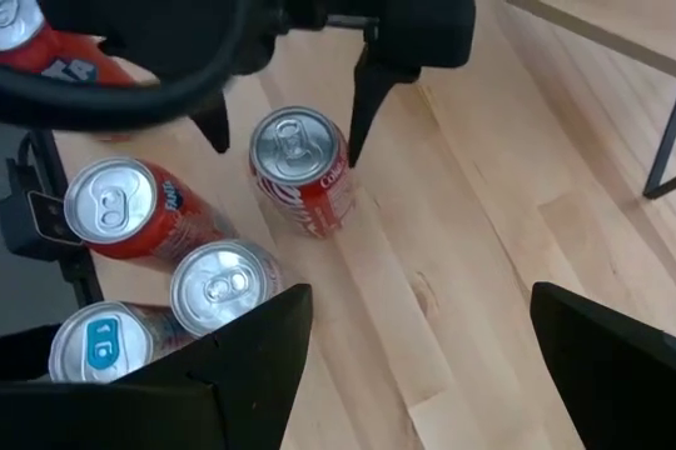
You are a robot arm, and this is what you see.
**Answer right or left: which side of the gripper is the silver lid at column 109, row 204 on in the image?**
Left

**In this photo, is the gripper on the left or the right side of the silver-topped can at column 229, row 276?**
Right

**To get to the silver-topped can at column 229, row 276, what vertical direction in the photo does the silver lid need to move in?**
Down

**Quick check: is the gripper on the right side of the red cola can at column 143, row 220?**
Yes

